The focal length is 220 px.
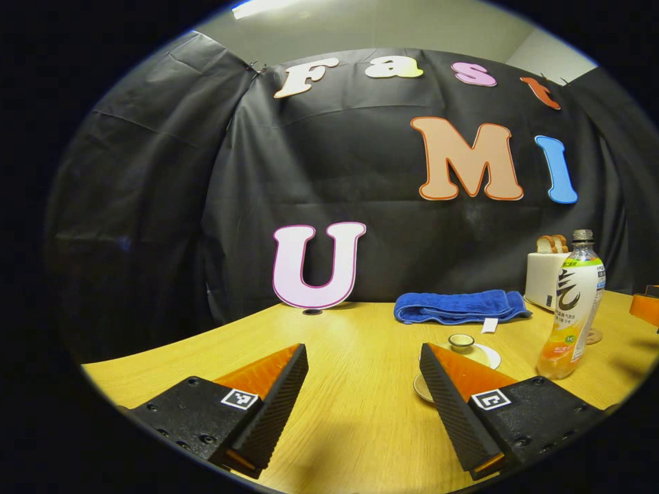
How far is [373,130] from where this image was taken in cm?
64.8

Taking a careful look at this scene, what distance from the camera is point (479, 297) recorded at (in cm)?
46.9

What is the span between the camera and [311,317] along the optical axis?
1.789ft

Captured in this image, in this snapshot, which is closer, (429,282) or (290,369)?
(290,369)

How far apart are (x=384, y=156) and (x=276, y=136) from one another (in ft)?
1.481

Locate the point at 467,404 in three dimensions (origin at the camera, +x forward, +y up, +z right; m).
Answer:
(0.055, -0.077, 0.054)

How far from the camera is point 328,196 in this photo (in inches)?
27.88

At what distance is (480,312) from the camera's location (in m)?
0.384

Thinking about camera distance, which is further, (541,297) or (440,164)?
(440,164)

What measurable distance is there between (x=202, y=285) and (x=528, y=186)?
3.895 ft

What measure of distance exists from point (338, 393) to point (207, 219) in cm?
71.2

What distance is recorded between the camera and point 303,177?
0.735m

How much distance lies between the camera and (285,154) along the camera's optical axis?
75.6 centimetres

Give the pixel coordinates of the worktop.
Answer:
(352,425)

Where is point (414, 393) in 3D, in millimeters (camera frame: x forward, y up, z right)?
(189, -196, 90)

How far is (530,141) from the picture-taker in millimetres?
477

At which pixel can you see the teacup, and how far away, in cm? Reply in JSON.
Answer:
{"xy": [460, 346], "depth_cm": 16.3}

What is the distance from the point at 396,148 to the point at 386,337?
0.619 m
